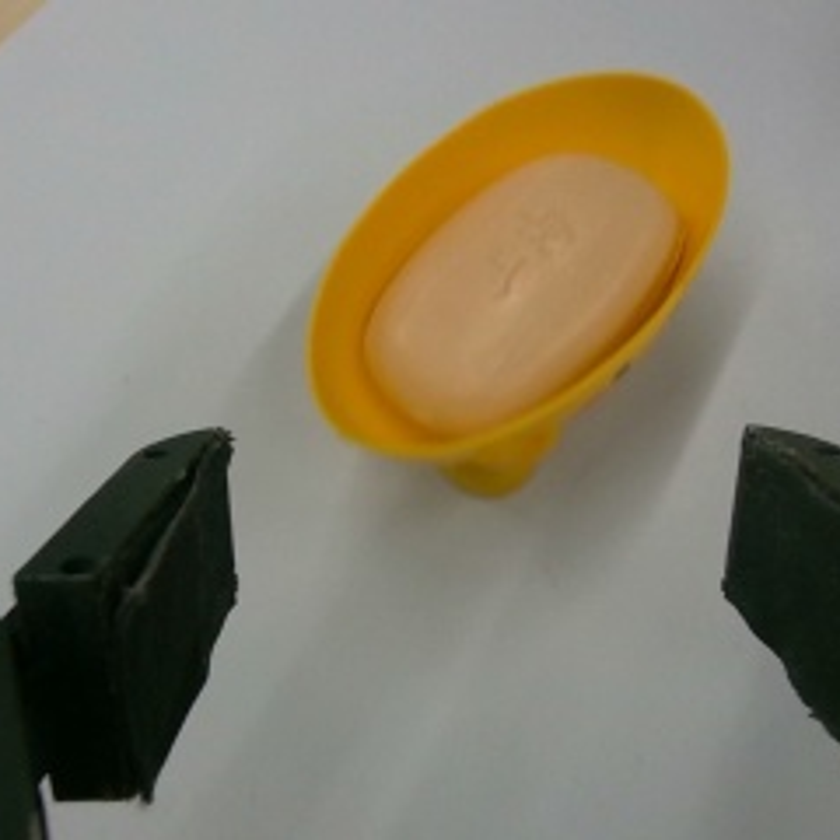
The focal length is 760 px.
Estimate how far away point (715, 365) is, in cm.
23.5
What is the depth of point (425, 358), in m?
0.191
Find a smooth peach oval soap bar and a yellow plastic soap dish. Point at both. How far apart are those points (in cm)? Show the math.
Smooth peach oval soap bar: at (519, 292), depth ≈ 19.4 cm
Yellow plastic soap dish: at (628, 117), depth ≈ 21.4 cm
Difference in the image plane ≈ 6.2 cm
Depth difference = 21.4 - 19.4 = 2.0 cm
Total distance = √(difference in the image plane² + depth difference²) = √(6.2² + 2.0²) = 6.5 cm
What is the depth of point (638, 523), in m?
0.215
